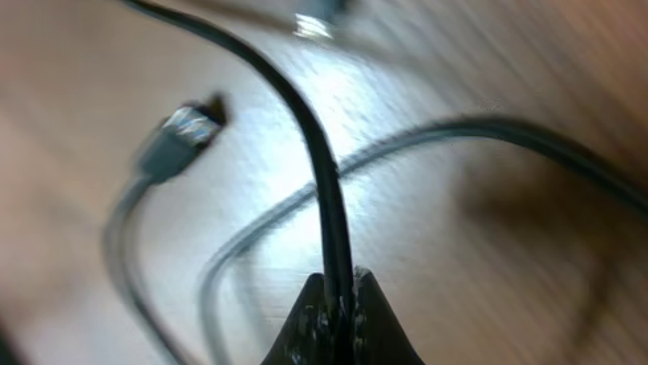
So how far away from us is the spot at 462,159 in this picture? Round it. 11cm
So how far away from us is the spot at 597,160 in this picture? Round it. 9cm
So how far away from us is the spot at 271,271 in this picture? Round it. 16cm
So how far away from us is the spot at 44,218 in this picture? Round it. 23cm
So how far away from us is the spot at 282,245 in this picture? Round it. 15cm
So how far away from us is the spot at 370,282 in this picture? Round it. 9cm
